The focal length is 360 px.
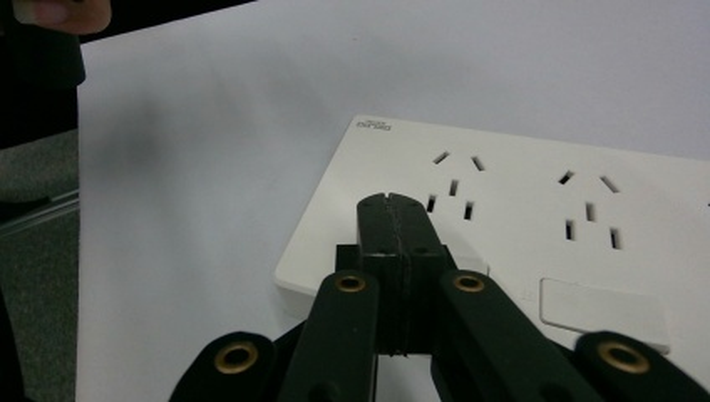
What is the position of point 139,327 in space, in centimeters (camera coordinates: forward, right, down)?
(13.1, -7.8, 4.6)

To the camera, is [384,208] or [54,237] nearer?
[384,208]

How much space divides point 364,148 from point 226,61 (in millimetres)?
155

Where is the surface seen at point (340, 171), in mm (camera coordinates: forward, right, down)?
(139, -5, -12)

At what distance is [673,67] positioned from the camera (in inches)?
7.93

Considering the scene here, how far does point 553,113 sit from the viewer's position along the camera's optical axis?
186 mm

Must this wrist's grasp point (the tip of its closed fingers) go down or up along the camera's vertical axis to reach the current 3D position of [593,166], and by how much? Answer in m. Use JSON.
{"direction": "up", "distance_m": 0.021}

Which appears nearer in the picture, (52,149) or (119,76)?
(119,76)

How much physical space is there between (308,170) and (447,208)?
7.6 cm

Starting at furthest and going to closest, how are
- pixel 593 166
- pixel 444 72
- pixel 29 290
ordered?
pixel 29 290 > pixel 444 72 > pixel 593 166

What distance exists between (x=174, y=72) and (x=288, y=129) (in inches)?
4.32

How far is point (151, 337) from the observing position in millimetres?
128

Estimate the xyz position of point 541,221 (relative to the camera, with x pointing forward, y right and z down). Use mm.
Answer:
(117, 61, 6)

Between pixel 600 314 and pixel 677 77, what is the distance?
0.177 meters

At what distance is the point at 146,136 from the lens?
0.664 feet

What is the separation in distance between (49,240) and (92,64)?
107.9 cm

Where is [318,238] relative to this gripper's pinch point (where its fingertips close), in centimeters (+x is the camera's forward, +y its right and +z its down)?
(0.9, -2.0, 0.4)

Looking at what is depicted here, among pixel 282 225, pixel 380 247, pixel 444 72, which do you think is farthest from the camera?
pixel 444 72

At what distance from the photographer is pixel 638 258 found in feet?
0.346

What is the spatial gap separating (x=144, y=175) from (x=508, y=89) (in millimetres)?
199

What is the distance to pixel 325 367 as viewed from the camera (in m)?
0.052

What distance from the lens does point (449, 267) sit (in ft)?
0.277

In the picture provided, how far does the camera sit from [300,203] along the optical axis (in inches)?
6.38

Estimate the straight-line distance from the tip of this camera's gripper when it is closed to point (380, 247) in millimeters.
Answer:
31

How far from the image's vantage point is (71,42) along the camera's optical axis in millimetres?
150

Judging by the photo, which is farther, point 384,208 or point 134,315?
point 134,315

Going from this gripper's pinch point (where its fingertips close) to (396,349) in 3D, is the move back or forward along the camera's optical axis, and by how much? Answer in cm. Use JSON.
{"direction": "back", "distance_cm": 3.2}
